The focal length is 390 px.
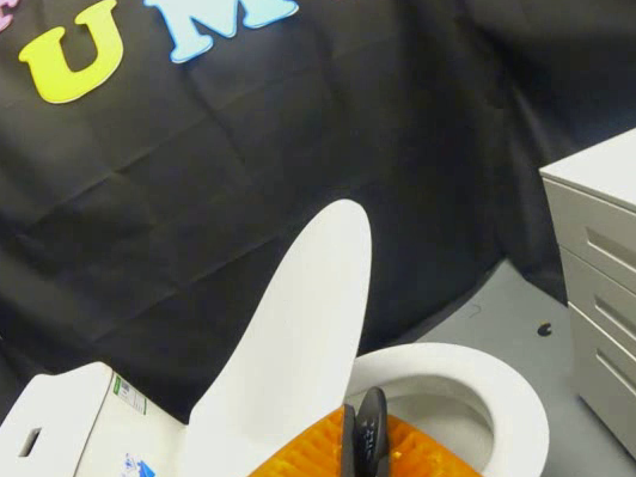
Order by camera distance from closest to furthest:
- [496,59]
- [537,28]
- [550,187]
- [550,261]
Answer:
[550,187], [537,28], [496,59], [550,261]

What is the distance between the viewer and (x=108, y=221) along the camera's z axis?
91.4 cm

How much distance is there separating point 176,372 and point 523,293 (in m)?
1.040

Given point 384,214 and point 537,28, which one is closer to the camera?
point 537,28

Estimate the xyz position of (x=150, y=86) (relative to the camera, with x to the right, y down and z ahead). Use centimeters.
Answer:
(-43.2, -43.1, 85.2)

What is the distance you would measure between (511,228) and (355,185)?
52.6 cm

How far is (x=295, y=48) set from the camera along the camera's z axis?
2.900 ft

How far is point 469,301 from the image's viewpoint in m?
1.091

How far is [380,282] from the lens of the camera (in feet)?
3.594

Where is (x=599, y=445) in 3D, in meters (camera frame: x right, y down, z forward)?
(0.469, 0.413, 0.451)

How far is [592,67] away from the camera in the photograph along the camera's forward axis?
62.0 centimetres

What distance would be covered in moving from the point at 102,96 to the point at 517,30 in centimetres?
104.1

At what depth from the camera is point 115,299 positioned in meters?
0.962

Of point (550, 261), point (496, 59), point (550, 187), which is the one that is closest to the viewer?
point (550, 187)

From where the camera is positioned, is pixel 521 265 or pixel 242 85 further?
pixel 521 265

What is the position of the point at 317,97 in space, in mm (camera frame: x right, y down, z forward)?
(-10, -405, 927)

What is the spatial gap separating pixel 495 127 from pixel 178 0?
96.4 cm

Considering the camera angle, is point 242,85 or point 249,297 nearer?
point 242,85

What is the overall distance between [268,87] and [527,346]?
963 mm

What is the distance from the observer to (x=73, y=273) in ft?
3.017

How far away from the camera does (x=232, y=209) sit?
96.3 cm

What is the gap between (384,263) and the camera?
1082 mm

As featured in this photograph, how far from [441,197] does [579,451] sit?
0.830 meters
